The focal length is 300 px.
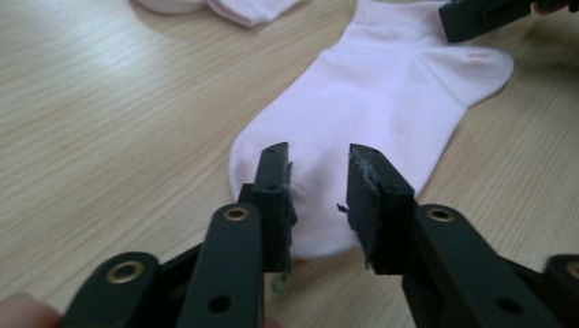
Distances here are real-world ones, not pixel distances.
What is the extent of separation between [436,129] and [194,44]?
0.134 metres

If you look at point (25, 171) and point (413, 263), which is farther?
point (25, 171)

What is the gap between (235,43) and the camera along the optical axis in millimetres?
167

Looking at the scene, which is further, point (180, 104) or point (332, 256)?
point (180, 104)

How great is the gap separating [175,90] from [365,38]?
0.113 m

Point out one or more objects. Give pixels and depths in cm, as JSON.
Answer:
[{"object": "sock", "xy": [383, 96], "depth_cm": 14.9}]

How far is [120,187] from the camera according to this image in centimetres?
11.3

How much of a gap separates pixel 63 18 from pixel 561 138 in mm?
278

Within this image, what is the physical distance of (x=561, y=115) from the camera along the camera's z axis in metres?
0.167

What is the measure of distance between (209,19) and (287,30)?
0.155ft

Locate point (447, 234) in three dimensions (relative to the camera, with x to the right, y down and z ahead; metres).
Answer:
(0.034, 0.015, 0.062)

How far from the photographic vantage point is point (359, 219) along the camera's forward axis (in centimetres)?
8.6

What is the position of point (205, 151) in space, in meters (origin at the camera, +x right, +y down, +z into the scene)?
(-0.035, -0.005, 0.126)

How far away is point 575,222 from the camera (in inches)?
5.07

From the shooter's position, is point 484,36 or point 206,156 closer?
point 206,156

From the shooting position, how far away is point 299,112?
13.2cm

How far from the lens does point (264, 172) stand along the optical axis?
8.1cm

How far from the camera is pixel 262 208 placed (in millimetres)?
74
